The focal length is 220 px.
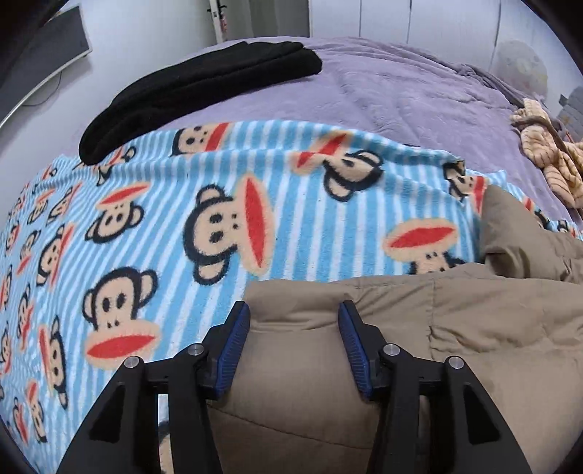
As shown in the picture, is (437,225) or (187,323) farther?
(437,225)

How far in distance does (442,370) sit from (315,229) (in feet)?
0.376

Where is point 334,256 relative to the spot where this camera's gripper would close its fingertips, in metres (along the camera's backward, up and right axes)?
(-0.011, 0.030, 0.026)

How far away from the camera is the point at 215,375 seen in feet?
0.217

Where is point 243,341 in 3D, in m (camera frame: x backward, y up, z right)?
(-0.102, -0.045, -0.025)

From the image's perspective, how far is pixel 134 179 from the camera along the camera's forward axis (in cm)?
18.7

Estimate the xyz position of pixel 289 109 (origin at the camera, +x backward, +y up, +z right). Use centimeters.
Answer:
(-25.6, 18.3, -0.5)

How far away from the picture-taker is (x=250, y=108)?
10.44 inches

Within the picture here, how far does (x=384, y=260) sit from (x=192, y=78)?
0.368m

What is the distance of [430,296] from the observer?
117mm

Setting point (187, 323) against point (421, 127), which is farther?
point (421, 127)

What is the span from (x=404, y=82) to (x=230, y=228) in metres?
0.471

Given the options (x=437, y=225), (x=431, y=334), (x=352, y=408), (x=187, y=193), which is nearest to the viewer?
(x=352, y=408)

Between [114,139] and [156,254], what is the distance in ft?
0.838

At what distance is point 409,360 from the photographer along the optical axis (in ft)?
0.219

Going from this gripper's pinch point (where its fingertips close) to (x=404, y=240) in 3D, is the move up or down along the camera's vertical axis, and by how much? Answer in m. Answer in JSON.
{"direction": "up", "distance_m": 0.041}

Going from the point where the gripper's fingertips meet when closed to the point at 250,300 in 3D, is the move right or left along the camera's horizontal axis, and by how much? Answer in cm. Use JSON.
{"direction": "left", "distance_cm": 2.4}

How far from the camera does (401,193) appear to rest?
16.1cm

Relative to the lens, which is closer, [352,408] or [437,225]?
[352,408]

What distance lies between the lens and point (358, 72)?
33.2 cm

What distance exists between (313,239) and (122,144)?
0.324 m

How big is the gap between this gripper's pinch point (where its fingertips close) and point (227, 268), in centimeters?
4.9

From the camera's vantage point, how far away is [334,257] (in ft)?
0.465

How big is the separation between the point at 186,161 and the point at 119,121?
21.0 centimetres

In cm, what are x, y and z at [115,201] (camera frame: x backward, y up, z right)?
(-17.5, 4.9, -18.4)

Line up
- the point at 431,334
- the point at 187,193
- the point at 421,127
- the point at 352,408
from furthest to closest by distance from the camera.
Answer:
1. the point at 421,127
2. the point at 187,193
3. the point at 431,334
4. the point at 352,408

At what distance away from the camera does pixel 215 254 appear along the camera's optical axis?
146 mm
